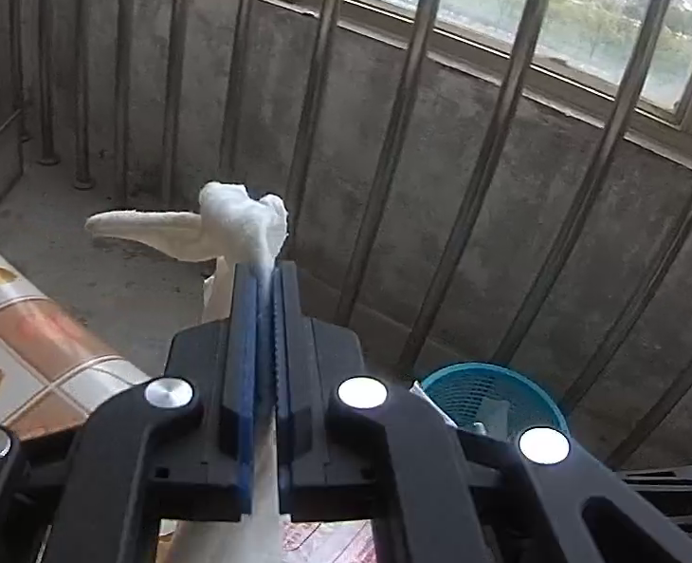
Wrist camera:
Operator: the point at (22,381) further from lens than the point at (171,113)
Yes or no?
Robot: No.
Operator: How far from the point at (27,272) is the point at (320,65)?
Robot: The distance is about 75.5 cm.
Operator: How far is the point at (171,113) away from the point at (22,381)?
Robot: Roughly 81.3 cm in a straight line.
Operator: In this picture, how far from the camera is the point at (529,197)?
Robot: Roughly 94.2 cm.
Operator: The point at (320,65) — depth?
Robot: Roughly 84.9 cm from the viewpoint.
